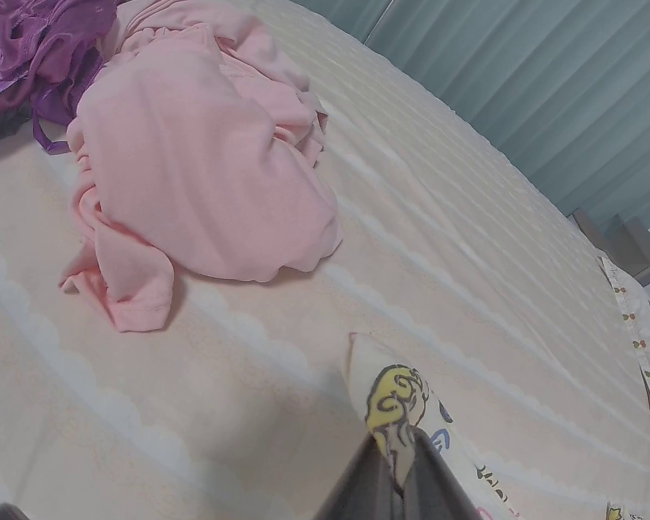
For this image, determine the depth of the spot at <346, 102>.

41.8 cm

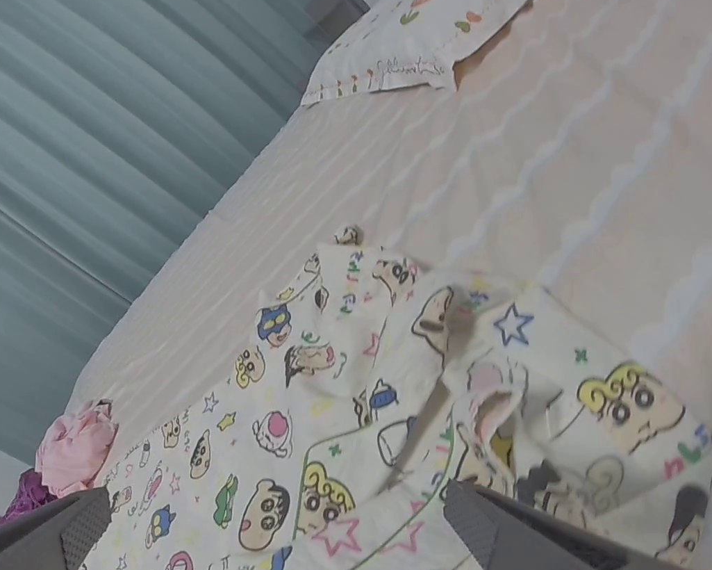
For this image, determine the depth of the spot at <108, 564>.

28.5 cm

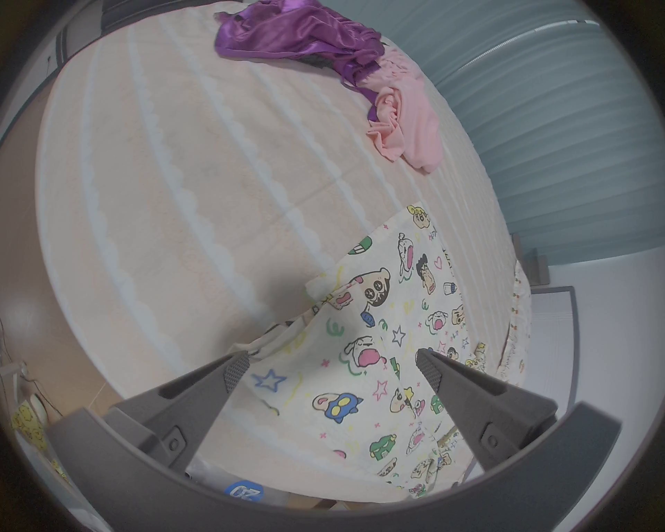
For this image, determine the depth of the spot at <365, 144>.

23.4 cm

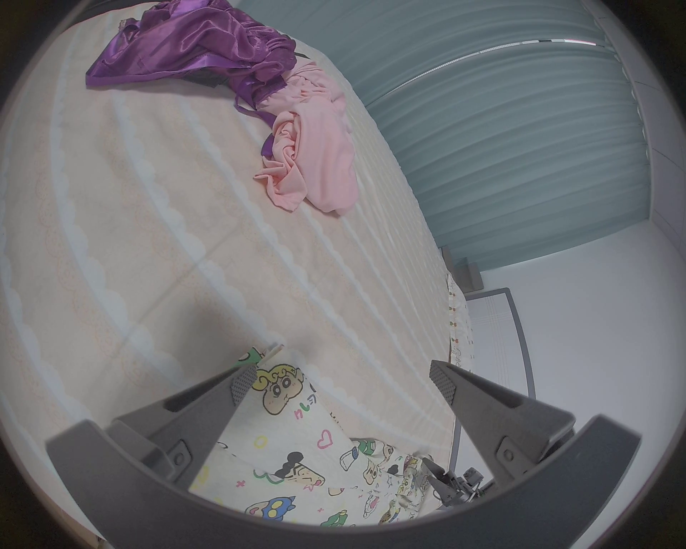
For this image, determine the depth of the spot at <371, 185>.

46.9 cm

